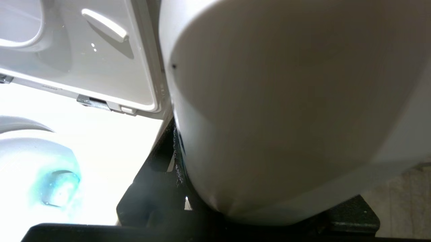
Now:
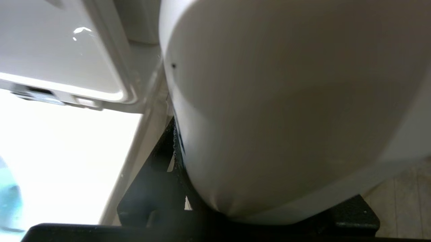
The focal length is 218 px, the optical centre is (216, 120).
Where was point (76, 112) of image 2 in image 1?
[117, 116]
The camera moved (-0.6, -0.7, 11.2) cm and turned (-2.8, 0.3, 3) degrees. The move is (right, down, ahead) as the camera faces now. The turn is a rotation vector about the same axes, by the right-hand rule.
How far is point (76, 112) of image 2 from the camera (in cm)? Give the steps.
In image 1: (117, 116)
Lens distortion: small
Corrected for the turn = (117, 116) rotated by (2.8, -0.3, -3) degrees = (115, 111)
Shift in x = 115 − 76 = 39 px
Pixels from centre = 115 − 216 = -101 px
Depth = (focal length × move right − pixels from centre × move ahead) / shift = (218 × (-0.6) − (-101) × 11.2) / 39 = (-130.8 − (-1131.2)) / 39 = 1000.4 / 39 = 25.7 cm
